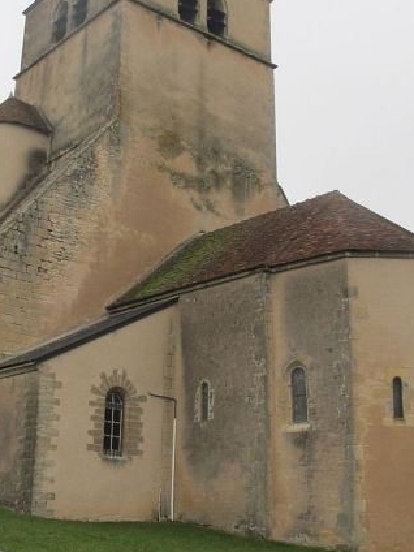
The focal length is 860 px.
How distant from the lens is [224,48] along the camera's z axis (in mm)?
27079

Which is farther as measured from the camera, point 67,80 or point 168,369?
point 67,80

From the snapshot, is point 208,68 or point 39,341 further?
point 208,68

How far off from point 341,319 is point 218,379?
131 inches

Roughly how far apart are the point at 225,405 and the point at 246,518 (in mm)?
2427

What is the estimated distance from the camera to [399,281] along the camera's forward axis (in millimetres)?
17348

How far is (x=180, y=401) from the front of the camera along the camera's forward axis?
1982 cm

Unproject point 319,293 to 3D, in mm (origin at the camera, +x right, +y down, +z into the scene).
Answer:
(2267, 349, 17580)

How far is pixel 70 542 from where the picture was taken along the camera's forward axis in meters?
13.6

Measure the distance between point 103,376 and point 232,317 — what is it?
3.08m

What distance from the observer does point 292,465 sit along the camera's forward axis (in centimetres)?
1724

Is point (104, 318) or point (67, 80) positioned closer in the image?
point (104, 318)

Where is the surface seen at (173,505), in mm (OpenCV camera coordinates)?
(-738, 5058, 19171)

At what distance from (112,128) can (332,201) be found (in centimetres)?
655

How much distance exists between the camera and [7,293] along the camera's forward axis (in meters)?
20.4

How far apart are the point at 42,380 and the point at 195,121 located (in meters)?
10.7

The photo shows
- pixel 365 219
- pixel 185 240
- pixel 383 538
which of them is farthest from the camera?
pixel 185 240

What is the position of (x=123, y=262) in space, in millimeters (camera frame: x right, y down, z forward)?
(-2222, -365, 22748)

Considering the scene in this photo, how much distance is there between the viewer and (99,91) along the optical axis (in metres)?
24.4

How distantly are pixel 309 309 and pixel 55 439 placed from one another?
5.79m

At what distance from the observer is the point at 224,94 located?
26576mm

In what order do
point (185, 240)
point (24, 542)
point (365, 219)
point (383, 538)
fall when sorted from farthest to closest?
point (185, 240) > point (365, 219) > point (383, 538) > point (24, 542)

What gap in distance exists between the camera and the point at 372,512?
52.5ft
